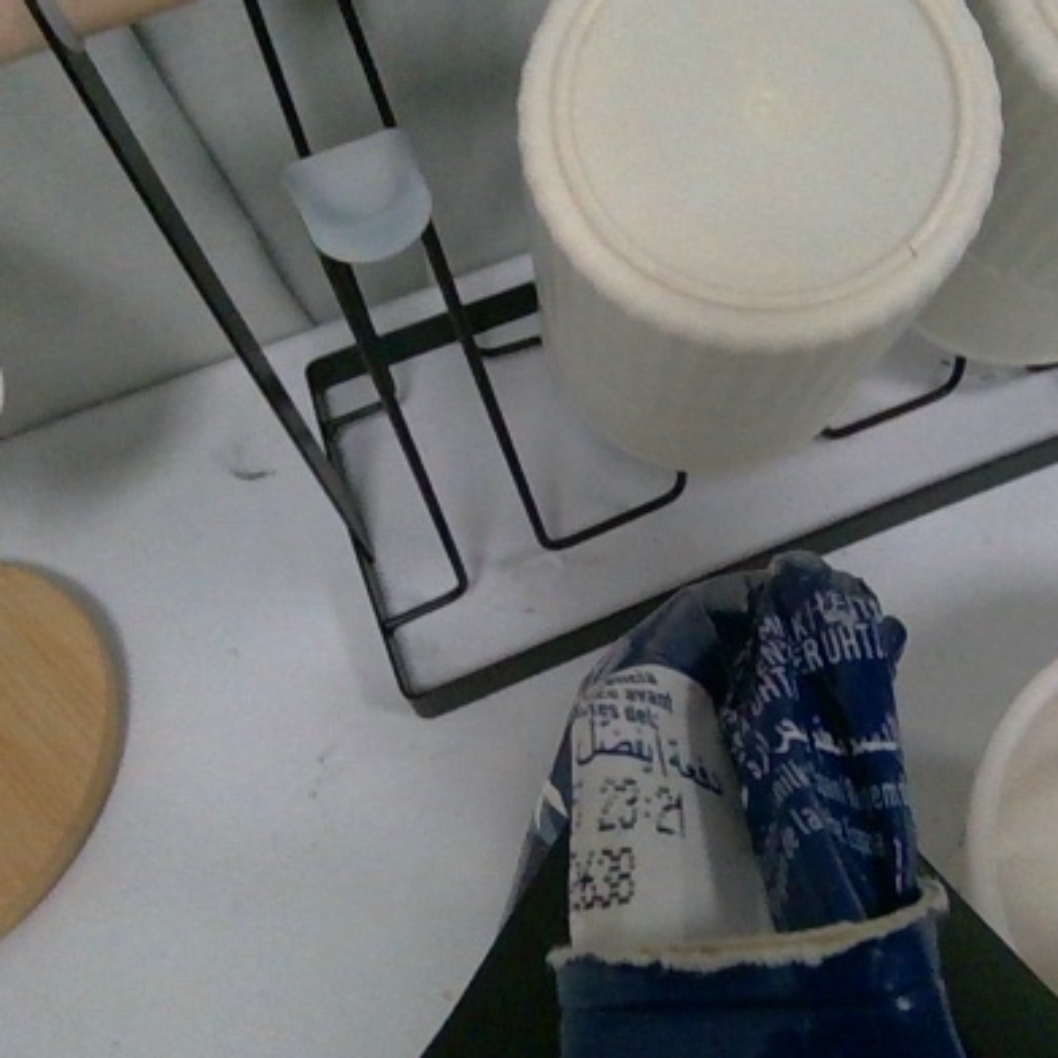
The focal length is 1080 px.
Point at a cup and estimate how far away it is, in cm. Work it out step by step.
Position in the image: (762, 103)
Endpoints: (529, 202), (998, 148)
Size in pixels = sqrt((998 - 529)**2 + (202 - 148)**2) = 472 px
True size ~ 7.2 cm
Depth = focal length * true size / size in pixels = 1080 * 7.2 / 472 = 16.5 cm
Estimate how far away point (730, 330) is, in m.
0.159
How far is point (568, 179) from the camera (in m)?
0.161
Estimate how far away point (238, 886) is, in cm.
27.4
